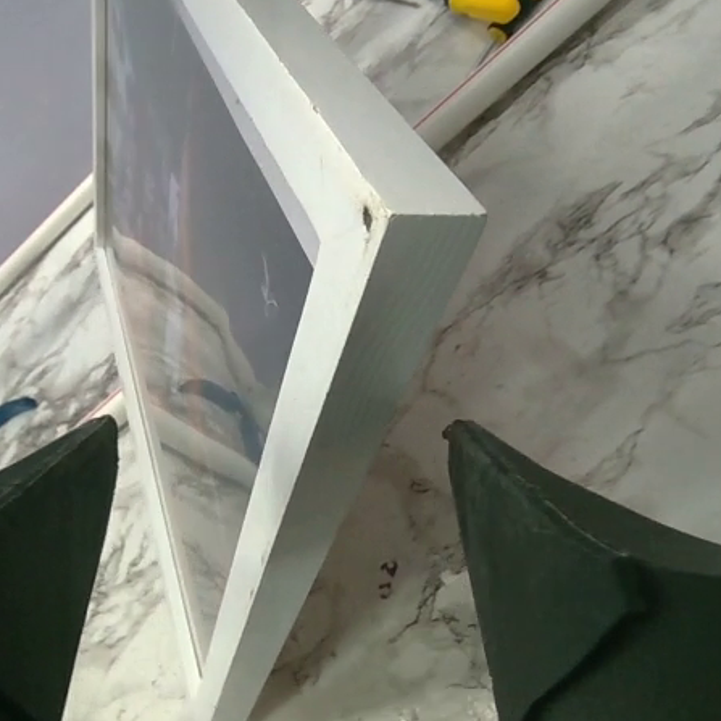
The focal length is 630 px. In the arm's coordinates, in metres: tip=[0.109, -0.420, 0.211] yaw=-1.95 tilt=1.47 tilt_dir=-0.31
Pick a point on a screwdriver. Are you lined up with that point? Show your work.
Screwdriver: at (505, 8)
Going straight down, the gripper lands at: (283, 434)
Offset right in the image ≈ 0.062 m
Offset up in the image ≈ 0.368 m
Image right, in the arm's axes = (cos(yaw), sin(yaw)) = (cos(-1.95), sin(-1.95)) = (-0.370, -0.929)
Image up, in the arm's axes = (-sin(yaw), cos(yaw)) = (0.929, -0.370)
Move = offset right × image right + offset up × image up = 0.062 × (-0.370, -0.929) + 0.368 × (0.929, -0.370) = (0.319, -0.194) m
Goal = tip + move = (0.109, -0.420) + (0.319, -0.194) = (0.428, -0.614) m
Length of the move = √(0.319² + (-0.194)²) = 0.373 m
Lined up (within 0.02 m)? 0.373 ≥ 0.02, so no
